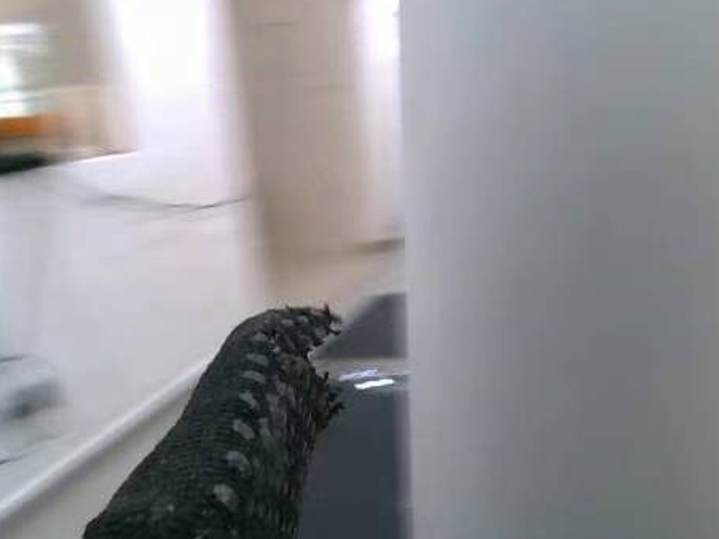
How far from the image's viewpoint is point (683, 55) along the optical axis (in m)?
0.041

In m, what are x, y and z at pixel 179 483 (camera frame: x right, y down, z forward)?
(-0.017, 0.020, 0.061)

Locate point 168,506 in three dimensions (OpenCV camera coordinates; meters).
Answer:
(-0.018, 0.022, 0.060)

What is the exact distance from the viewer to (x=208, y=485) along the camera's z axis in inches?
2.41

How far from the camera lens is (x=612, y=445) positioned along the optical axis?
5.2 centimetres

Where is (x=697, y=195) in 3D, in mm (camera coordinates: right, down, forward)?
(24, -5, 44)

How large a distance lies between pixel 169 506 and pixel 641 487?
42 mm

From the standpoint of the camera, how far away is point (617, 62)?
42 millimetres

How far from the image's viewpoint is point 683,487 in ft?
0.168

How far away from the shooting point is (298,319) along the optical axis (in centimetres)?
9.2

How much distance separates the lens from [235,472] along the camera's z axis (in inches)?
2.49

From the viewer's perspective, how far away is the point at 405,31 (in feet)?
0.166

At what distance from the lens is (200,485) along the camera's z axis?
2.41 inches
